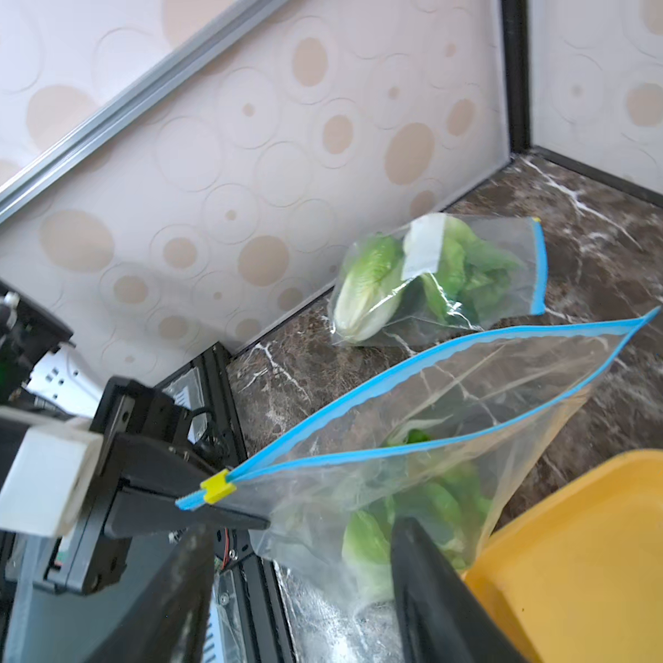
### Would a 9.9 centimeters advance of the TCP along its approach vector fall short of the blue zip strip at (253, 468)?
No

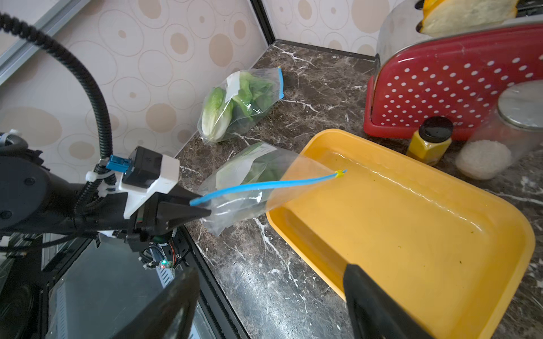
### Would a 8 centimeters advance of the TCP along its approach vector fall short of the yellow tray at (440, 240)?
Yes

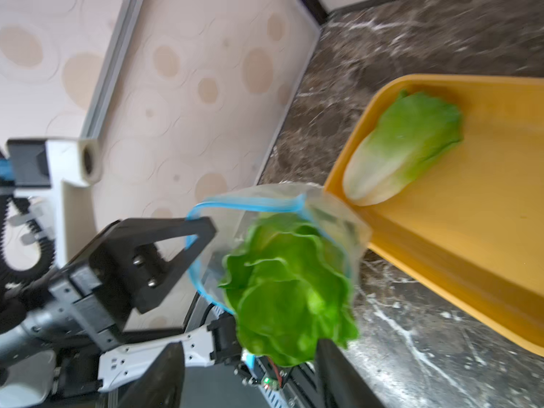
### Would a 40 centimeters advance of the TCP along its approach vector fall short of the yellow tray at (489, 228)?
No

